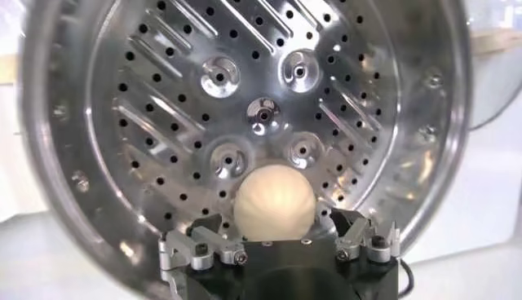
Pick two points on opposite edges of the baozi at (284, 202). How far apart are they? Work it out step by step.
True span ≈ 7.7 cm
Edge pixels: (235, 202), (316, 202)
Span in the image = 316 - 235 = 81 px
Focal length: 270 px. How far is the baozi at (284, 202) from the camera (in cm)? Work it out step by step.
Depth = focal length · true span / span in the image = 270 · 7.7 / 81 = 25.7 cm
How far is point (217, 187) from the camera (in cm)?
25.0
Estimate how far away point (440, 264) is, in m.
0.512
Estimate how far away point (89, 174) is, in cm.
20.0
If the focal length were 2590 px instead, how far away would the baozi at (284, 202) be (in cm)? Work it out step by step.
Depth = focal length · true span / span in the image = 2590 · 7.7 / 81 = 246.2 cm
